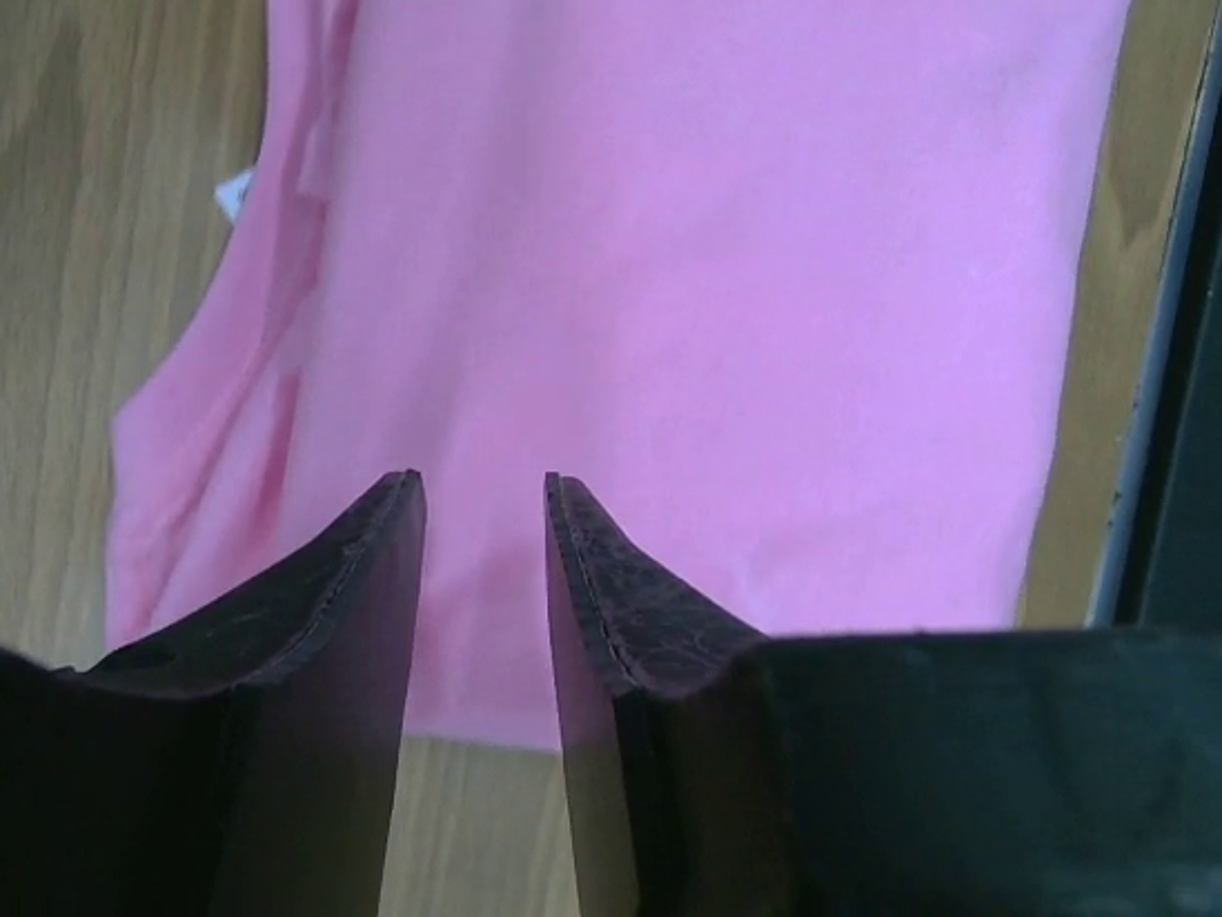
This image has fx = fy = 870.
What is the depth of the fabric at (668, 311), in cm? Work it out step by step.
Physical size ~ 19.9 cm
Endpoints: (246, 208), (1055, 406)
Size in the image = sqrt((1055 - 246)**2 + (406 - 208)**2) = 833 px
Depth = focal length * physical size / size in the image = 870 * 19.9 / 833 = 20.8 cm
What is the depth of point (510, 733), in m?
0.19
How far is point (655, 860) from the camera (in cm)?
5.7
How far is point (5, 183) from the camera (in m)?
0.19
